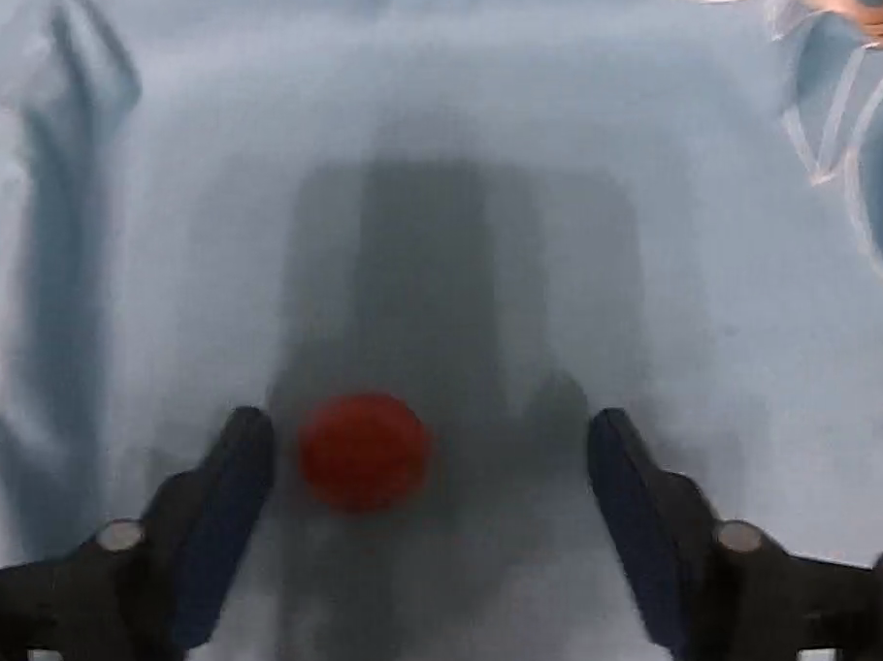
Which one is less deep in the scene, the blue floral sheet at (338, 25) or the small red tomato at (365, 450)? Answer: the small red tomato
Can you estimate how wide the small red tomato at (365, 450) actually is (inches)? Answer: 1.0 in
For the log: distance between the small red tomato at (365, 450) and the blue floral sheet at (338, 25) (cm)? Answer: 12.8 cm
